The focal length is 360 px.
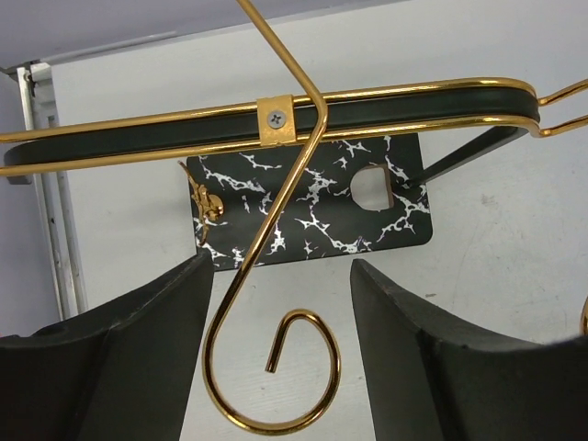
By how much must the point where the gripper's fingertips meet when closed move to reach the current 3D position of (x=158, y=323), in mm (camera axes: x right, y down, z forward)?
(-30, 9, -56)

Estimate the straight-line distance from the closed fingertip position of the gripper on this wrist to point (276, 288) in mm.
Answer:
269

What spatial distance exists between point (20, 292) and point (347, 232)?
0.369 metres

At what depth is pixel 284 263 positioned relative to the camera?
414 mm

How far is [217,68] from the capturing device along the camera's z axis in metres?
0.428

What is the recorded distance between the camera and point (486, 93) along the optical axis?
0.471 feet

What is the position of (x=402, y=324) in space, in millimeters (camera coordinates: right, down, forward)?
(24, 22, 80)

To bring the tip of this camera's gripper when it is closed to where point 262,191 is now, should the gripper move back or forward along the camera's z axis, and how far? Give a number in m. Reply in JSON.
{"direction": "forward", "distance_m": 0.253}

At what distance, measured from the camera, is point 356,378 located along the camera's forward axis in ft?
1.342

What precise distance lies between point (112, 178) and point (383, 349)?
0.411 m

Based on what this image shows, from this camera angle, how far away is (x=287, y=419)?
403 millimetres

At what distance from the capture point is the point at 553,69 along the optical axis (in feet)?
1.398

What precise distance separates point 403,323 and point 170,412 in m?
0.072

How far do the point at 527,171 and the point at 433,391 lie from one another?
0.448 m

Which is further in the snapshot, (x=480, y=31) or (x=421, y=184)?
(x=480, y=31)

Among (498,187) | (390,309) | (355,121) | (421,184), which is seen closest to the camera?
(390,309)

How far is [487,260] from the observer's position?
41.3 centimetres

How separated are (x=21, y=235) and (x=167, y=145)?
37.9cm

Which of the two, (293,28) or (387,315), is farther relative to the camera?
(293,28)

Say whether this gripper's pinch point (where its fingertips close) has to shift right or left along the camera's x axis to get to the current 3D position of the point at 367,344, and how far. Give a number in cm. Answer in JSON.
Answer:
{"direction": "right", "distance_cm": 2.9}

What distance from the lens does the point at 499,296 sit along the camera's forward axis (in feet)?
1.345

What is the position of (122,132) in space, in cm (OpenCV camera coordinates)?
(-7.1, -3.8, 15.0)

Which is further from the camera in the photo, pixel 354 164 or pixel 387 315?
pixel 354 164

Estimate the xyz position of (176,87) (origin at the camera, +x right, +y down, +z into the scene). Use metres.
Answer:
(-0.137, -0.162, 0.427)

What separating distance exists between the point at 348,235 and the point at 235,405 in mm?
230

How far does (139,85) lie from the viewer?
42.7cm

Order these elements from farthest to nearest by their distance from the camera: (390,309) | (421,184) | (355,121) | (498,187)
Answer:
(498,187) → (421,184) → (355,121) → (390,309)
